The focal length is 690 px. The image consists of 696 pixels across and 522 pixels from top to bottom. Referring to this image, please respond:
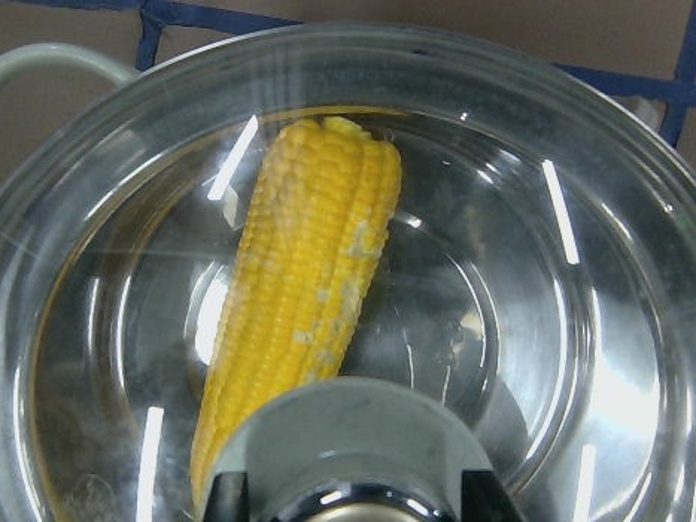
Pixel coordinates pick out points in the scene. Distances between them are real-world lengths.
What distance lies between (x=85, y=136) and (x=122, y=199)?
0.025 metres

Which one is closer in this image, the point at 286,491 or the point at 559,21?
the point at 286,491

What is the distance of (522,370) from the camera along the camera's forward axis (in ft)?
0.999

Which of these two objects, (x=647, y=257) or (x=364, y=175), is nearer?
(x=647, y=257)

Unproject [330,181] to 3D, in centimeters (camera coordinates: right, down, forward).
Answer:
(-0.6, -2.7, 22.9)

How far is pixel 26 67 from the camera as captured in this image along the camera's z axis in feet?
0.652

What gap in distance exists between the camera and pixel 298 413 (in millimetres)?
170

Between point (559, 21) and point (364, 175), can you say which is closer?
point (364, 175)

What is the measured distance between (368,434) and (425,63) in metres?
0.102

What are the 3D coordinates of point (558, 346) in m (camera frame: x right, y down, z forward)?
(0.087, 0.036, 0.293)

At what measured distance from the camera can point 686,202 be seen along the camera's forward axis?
19.8 cm

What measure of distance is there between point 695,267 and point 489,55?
8.6 cm

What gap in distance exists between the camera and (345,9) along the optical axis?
31.1 centimetres

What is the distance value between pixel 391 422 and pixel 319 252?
8.1cm

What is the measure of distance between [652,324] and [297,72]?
13.6cm

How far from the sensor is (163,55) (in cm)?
31.3

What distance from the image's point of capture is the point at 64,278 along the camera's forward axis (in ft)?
0.709

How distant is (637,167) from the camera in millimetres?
198

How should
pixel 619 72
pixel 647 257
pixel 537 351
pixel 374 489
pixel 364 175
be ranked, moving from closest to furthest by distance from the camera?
pixel 374 489, pixel 647 257, pixel 364 175, pixel 537 351, pixel 619 72

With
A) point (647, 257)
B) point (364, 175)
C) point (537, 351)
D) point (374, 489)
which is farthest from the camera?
point (537, 351)

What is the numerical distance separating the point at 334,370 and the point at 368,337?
5.1 centimetres

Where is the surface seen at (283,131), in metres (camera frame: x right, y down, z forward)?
(-0.021, -0.041, 0.219)

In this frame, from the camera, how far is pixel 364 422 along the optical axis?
0.167 metres
